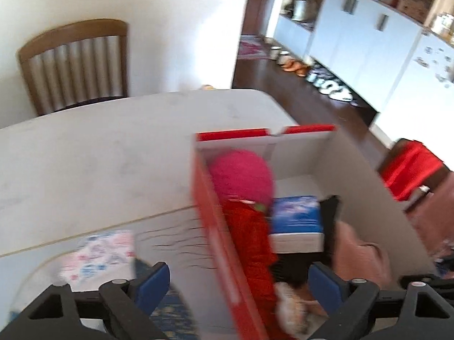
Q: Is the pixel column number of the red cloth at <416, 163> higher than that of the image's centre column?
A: yes
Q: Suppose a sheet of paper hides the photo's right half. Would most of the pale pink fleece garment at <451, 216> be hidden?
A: yes
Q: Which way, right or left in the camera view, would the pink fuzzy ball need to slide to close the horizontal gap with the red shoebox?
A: right
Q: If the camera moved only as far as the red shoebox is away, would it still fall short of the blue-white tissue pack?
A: no
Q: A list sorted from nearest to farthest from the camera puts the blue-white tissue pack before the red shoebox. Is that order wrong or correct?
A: correct
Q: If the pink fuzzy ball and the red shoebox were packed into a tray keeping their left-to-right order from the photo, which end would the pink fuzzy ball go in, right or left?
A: left
